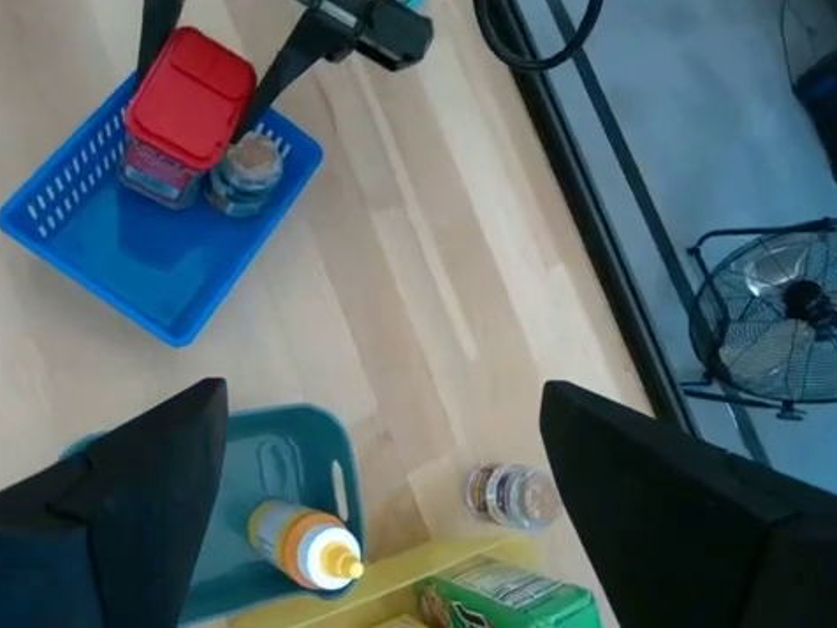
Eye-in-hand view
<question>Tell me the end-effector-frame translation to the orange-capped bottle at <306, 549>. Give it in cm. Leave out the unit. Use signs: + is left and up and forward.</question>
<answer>[2.5, -14.0, 11.2]</answer>
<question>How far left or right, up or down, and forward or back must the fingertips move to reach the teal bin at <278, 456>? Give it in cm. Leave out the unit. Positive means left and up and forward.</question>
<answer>[4.7, -15.6, 20.7]</answer>
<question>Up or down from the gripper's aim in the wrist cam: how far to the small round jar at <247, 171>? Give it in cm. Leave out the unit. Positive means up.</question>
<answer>1.4</answer>
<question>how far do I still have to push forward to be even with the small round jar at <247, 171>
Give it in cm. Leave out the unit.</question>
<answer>24.2</answer>
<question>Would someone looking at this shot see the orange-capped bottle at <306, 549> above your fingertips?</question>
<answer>no</answer>
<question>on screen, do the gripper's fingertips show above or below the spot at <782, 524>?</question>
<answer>above</answer>
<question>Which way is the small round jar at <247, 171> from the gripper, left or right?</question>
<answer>left</answer>
